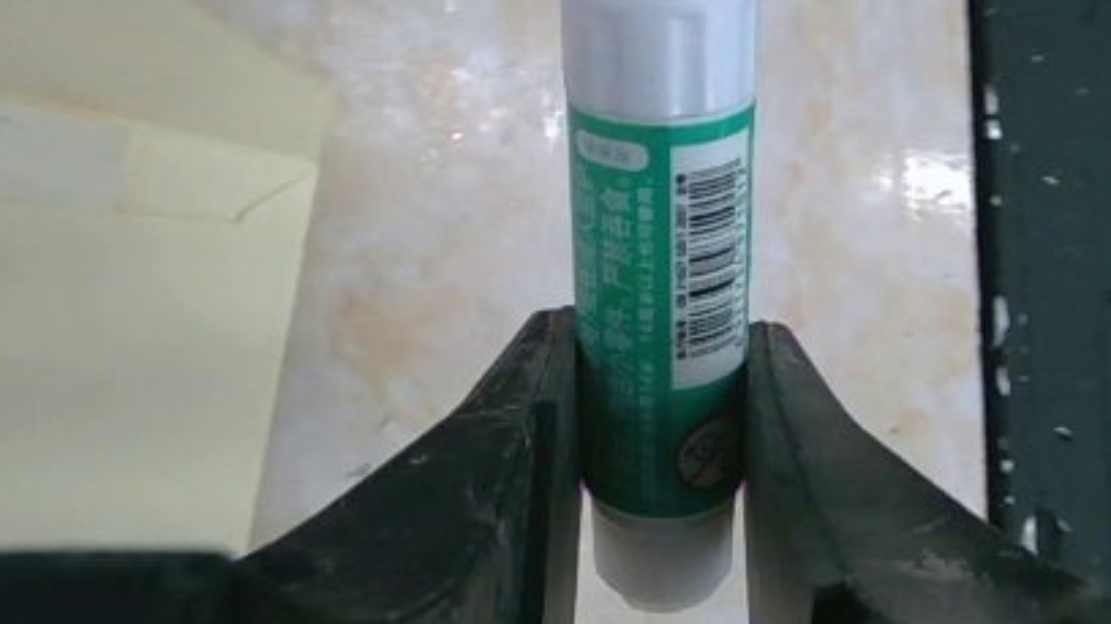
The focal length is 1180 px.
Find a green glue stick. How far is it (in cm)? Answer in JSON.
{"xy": [663, 254], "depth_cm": 11.9}
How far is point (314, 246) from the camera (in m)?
0.27
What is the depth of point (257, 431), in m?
0.25
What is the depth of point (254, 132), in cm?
26.3
